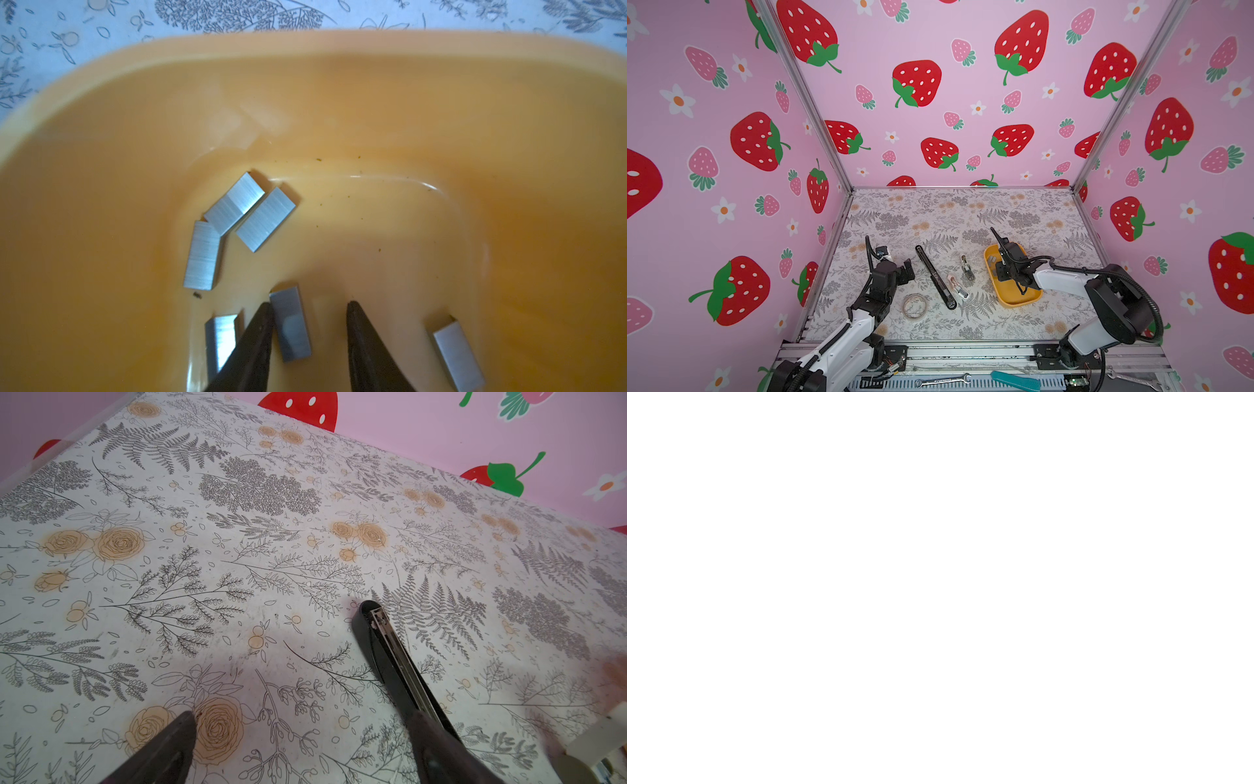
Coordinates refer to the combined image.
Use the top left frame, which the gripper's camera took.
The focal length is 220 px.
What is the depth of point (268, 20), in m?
0.119
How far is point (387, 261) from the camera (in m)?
0.100
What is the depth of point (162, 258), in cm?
9.0
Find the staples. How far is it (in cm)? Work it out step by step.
Position in the image: (264, 219)
Edge pixels: (244, 242), (286, 196)
Apparent size = √((286 - 244)² + (242 - 196)²) = 62 px
Physical size ≈ 2.6 cm
Distance from the camera = focal length × physical size / apparent size = 220 × 2.6 / 62 = 9.2 cm
